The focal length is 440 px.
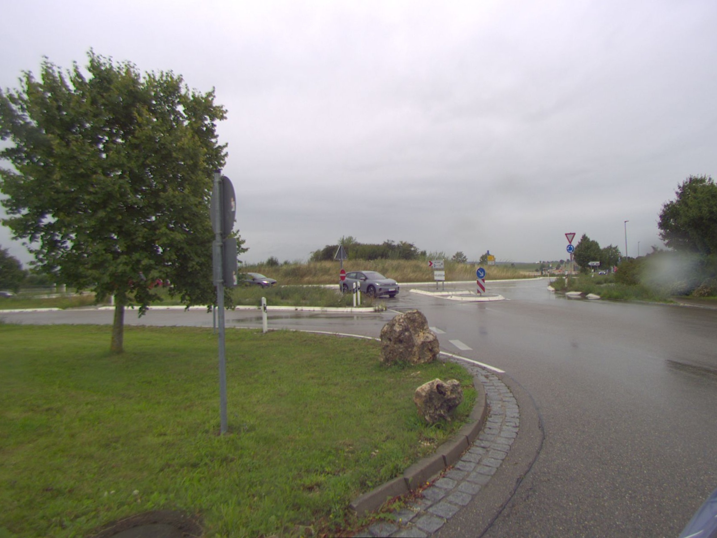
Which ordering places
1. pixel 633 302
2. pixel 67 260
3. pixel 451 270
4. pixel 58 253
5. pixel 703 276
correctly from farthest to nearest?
pixel 451 270 > pixel 703 276 > pixel 633 302 > pixel 67 260 > pixel 58 253

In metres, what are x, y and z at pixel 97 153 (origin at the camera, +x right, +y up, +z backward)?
(-4.63, 1.99, -8.11)

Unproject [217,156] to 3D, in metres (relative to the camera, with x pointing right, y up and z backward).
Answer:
(-3.06, 2.34, -9.77)

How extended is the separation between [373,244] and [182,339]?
149 feet

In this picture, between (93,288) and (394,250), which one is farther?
(394,250)

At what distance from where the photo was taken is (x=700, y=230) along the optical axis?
21.4 metres

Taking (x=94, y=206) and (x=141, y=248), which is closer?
(x=94, y=206)

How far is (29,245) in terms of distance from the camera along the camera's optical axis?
7.72 meters

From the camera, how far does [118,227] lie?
7931 mm

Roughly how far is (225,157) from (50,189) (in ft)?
10.9

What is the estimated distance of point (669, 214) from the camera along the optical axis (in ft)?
88.6

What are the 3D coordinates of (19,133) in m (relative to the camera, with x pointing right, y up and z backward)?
(-5.46, 2.10, -7.38)

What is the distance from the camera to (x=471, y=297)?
77.3 feet

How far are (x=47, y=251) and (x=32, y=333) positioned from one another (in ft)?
36.5

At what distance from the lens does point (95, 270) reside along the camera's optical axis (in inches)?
308

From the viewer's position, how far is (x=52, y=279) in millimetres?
7854

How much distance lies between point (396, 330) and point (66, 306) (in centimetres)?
2916

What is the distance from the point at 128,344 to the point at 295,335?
4.14 meters

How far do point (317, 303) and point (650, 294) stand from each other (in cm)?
1622

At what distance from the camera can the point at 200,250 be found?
847cm

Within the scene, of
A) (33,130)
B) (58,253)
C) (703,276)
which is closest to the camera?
(33,130)

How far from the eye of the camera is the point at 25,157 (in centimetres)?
769
